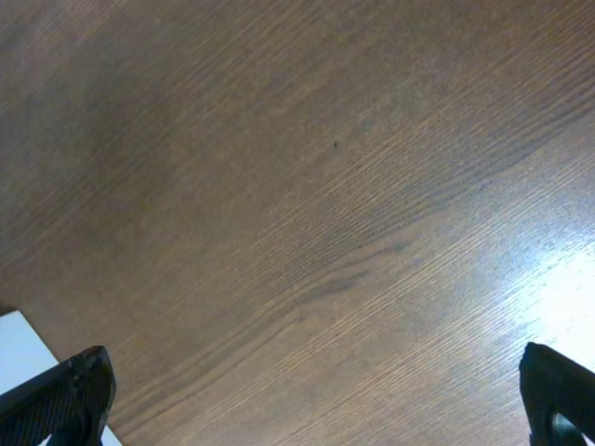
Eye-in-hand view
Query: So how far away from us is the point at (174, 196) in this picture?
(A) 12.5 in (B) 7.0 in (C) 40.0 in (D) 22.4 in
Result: (A)
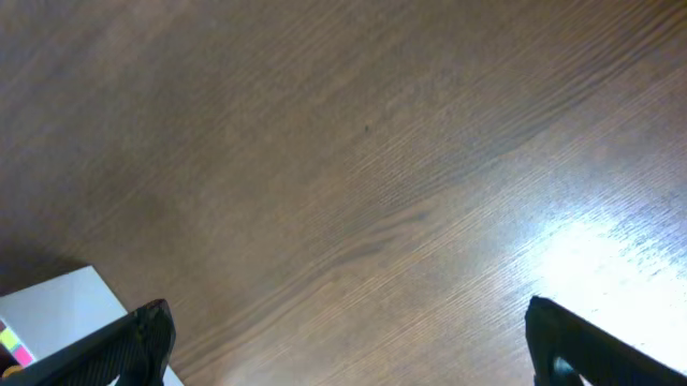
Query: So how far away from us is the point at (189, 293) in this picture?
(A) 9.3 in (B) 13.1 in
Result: (B)
